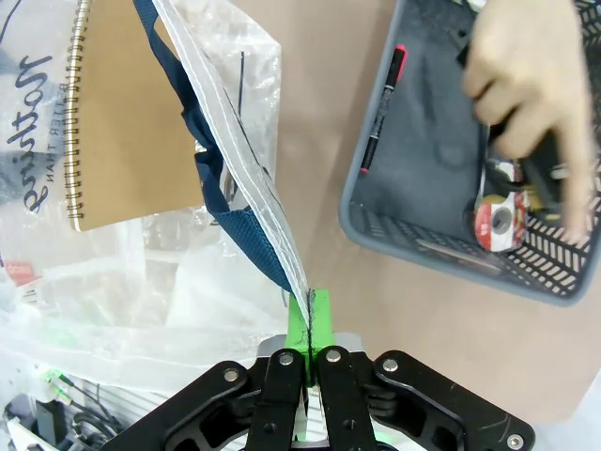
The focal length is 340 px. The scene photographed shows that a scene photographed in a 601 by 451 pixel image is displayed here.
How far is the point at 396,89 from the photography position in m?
0.314

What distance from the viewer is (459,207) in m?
0.331

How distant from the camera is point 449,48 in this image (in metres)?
0.301

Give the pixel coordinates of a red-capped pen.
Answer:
(382, 107)

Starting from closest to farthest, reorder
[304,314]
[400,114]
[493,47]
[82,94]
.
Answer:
[304,314] → [493,47] → [82,94] → [400,114]

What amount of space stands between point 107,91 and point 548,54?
311 mm

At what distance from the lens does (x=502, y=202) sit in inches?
12.47

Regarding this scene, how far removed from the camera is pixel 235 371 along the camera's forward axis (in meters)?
0.097

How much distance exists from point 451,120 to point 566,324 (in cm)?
31.3

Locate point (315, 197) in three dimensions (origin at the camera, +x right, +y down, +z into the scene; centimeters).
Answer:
(1.5, -3.4, 34.0)

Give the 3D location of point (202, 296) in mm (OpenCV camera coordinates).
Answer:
(-108, 70, 357)

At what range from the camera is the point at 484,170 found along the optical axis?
0.319m

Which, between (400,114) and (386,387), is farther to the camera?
(400,114)

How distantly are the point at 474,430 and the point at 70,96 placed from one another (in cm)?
29.2

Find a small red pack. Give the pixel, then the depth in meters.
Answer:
(498,221), 0.320 meters

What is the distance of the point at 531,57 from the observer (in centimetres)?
14.7

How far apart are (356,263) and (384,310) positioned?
0.063 m

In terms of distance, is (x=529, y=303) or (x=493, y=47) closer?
(x=493, y=47)

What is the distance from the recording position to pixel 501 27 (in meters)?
0.151
